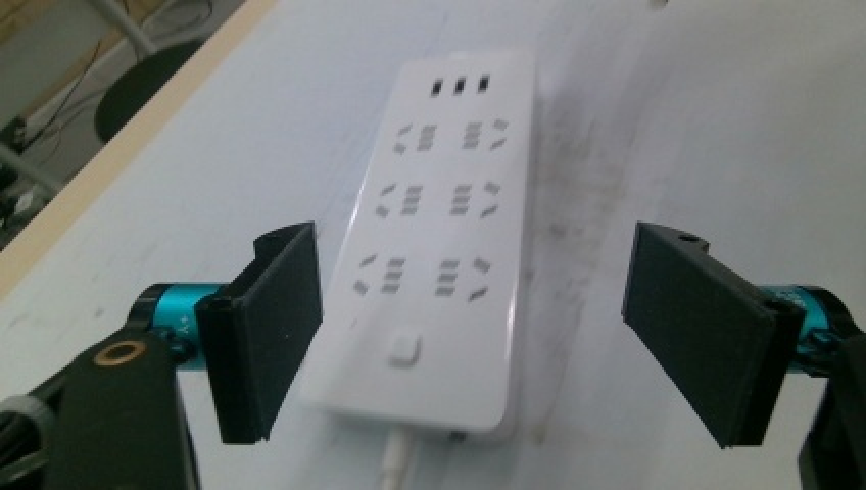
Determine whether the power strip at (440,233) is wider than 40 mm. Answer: yes
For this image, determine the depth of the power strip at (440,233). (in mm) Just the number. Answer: 207
